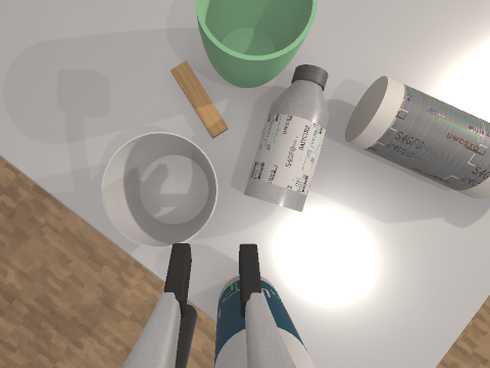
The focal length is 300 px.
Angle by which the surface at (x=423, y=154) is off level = 49°
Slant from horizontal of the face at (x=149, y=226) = 78°
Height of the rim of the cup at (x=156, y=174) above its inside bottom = 6 centimeters
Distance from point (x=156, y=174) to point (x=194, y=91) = 9 centimeters
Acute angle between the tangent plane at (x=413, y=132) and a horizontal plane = 24°
